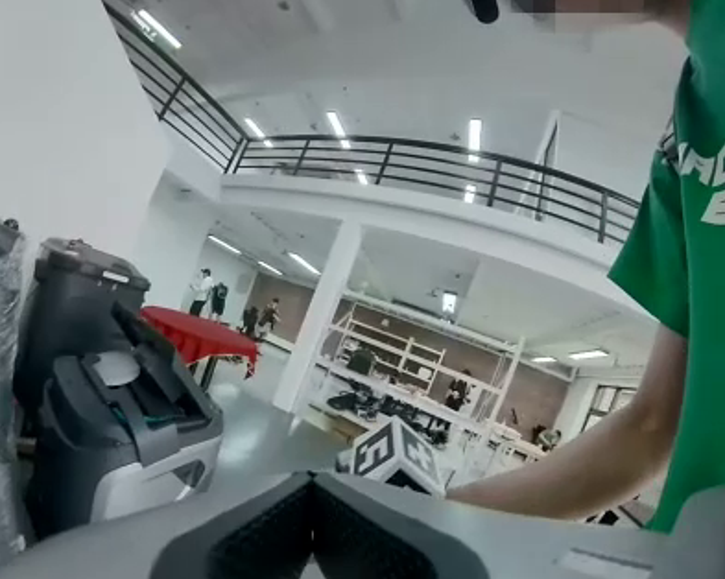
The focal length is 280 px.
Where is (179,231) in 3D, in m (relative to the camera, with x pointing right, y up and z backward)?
(-3.463, 1.252, -4.733)

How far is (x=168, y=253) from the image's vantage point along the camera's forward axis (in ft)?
15.072

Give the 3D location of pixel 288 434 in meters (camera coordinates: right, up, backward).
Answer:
(-0.686, -1.391, -2.377)

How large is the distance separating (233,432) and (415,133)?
21.003 ft

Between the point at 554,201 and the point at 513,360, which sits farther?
the point at 554,201

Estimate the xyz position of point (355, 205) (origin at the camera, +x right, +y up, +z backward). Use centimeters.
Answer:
(-7.2, 98.1, -327.7)

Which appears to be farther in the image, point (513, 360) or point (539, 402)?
point (539, 402)

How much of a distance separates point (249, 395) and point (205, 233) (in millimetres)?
4045

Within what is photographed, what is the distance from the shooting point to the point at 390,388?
9.382 ft

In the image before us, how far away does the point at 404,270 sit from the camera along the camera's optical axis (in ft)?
17.421

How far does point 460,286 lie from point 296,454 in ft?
12.627

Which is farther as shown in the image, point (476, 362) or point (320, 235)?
point (476, 362)

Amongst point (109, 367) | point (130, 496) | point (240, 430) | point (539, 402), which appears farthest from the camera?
point (539, 402)

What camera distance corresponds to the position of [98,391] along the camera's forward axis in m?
0.549

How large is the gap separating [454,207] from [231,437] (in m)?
3.006

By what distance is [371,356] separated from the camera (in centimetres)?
312.3

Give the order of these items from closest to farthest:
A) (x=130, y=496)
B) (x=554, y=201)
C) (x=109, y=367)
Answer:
(x=130, y=496)
(x=109, y=367)
(x=554, y=201)

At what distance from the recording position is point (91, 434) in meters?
0.443

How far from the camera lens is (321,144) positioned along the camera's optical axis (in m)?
4.203

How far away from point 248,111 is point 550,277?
781.1cm

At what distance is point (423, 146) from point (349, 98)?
3.147 meters

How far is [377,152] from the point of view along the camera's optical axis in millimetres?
3617

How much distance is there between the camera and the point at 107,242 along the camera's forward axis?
5.015 ft
